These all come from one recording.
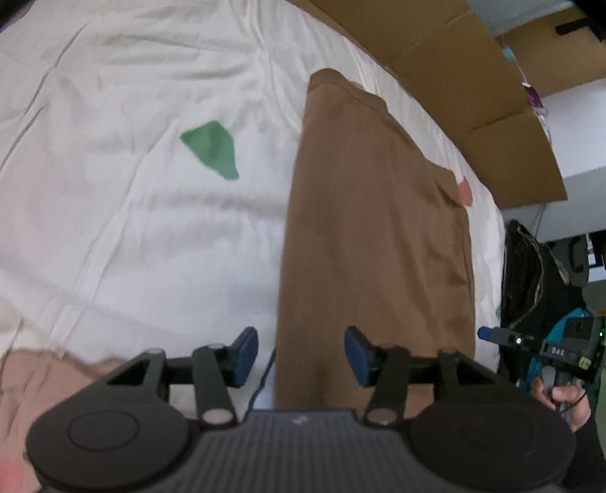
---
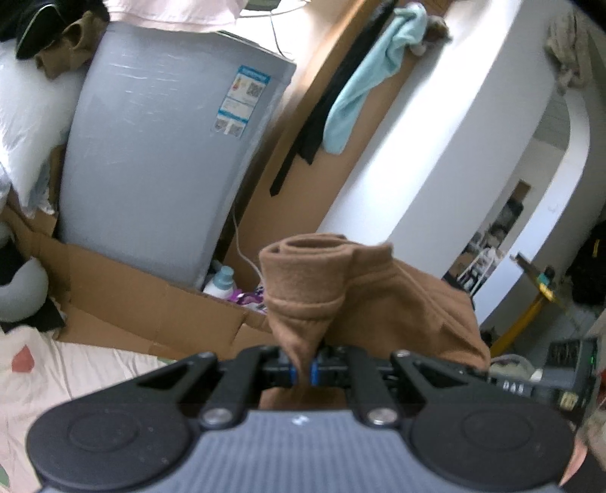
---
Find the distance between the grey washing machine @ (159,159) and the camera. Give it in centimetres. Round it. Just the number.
46

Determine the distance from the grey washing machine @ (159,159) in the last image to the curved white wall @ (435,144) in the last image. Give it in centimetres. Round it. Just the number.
56

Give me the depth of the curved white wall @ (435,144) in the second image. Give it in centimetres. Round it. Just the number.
48

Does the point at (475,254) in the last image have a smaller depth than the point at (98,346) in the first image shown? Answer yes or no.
No.

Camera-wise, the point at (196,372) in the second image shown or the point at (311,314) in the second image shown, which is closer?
point at (196,372) in the second image shown

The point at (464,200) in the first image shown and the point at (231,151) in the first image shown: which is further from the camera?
point at (464,200) in the first image shown

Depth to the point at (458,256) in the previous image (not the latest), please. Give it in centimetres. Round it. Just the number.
31

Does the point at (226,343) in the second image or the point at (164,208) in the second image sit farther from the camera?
point at (226,343) in the second image

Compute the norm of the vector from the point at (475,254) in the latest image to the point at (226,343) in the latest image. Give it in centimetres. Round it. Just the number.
269

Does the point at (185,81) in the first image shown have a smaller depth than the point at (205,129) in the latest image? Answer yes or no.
Yes.

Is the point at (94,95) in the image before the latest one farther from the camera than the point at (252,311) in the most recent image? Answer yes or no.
No.

